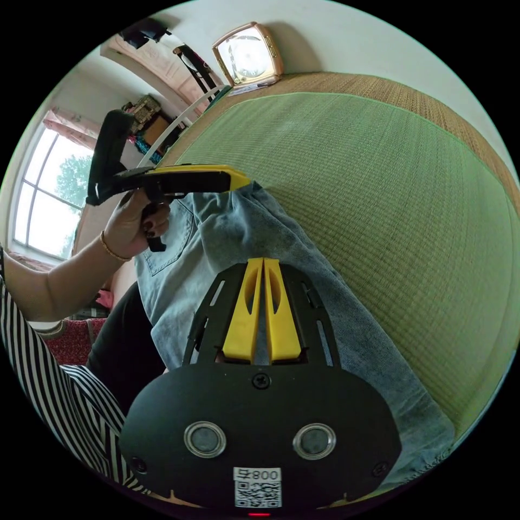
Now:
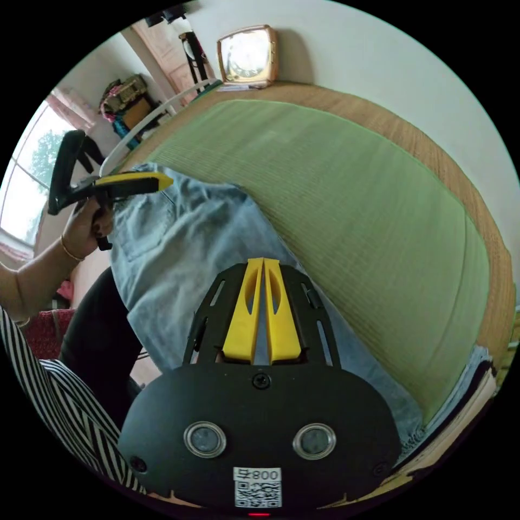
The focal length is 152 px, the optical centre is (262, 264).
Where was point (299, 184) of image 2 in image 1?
[330, 173]
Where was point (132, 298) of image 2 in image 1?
[155, 314]
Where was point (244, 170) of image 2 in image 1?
[264, 166]
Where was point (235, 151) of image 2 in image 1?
[252, 149]
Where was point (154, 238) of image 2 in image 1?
[174, 250]
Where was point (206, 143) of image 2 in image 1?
[222, 147]
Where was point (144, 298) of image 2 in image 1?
[165, 314]
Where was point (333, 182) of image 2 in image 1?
[370, 166]
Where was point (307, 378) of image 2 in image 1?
on the gripper
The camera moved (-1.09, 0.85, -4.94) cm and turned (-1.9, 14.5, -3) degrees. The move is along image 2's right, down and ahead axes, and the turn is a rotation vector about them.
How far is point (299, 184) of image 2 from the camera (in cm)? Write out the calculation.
Same point in image 1: (330, 173)
Lens distortion: too large to triangulate
Depth by eye ≈ 26.1 cm
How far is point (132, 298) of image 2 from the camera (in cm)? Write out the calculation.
Same point in image 1: (155, 314)
Lens distortion: too large to triangulate
Depth by eye ≈ 24.9 cm
